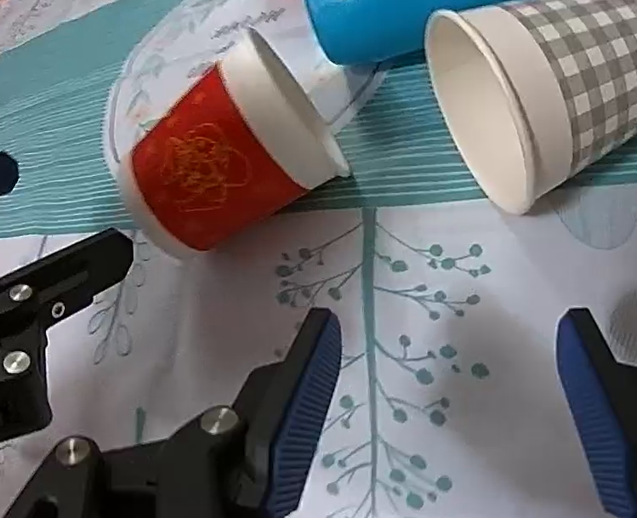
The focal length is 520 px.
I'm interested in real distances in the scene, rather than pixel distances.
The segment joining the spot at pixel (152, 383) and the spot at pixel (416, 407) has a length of 11 cm.
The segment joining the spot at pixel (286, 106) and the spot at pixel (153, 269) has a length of 11 cm.
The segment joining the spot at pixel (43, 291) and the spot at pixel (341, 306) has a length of 11 cm.
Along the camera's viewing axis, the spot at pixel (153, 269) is 24 cm out.
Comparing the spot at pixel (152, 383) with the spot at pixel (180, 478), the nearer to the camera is the spot at pixel (180, 478).
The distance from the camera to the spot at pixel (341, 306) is 19 cm.
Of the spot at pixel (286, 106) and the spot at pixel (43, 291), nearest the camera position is the spot at pixel (43, 291).
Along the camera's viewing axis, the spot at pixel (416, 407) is 17 cm out.
